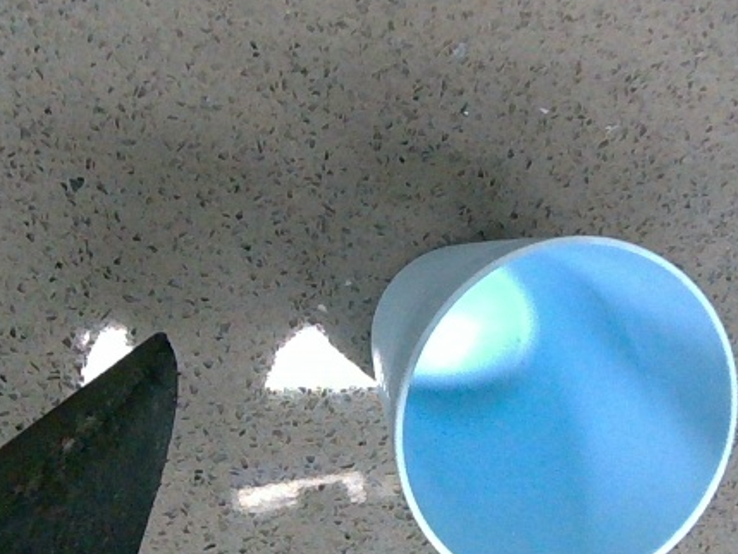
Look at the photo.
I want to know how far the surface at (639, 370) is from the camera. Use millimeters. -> 166 mm
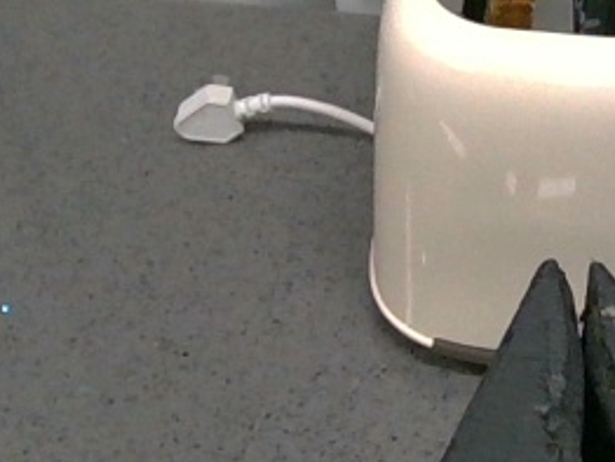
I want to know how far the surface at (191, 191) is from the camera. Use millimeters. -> 517 mm
